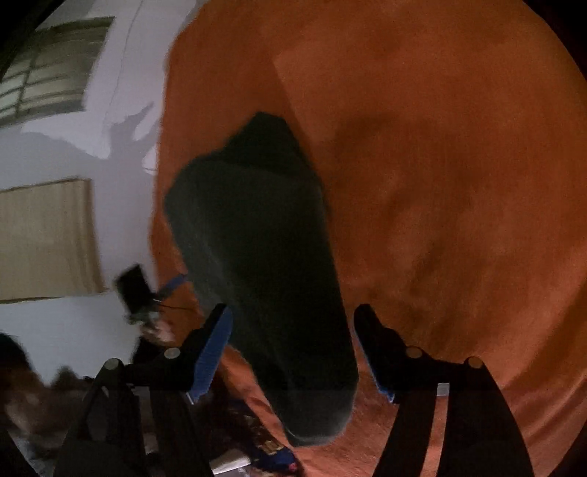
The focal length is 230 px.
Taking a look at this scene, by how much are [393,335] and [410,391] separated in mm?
37

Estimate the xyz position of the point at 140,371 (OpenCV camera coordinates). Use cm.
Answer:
(-6.7, 5.5, 7.2)

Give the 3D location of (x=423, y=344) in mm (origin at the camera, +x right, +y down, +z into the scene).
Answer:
(85, 63, 120)

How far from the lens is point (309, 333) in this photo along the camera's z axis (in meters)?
0.126

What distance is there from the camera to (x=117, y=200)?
2.571ft

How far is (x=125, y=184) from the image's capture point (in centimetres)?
78.8

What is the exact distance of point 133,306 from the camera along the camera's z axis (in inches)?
12.30

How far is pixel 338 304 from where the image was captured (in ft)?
0.432

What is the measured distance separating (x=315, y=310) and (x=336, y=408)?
0.069 metres

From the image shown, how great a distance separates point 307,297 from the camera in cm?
13.0

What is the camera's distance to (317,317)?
12.8cm

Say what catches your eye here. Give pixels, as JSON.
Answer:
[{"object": "garment", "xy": [264, 257]}, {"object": "blanket", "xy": [440, 183]}]

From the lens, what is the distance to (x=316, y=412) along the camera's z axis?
0.383 ft
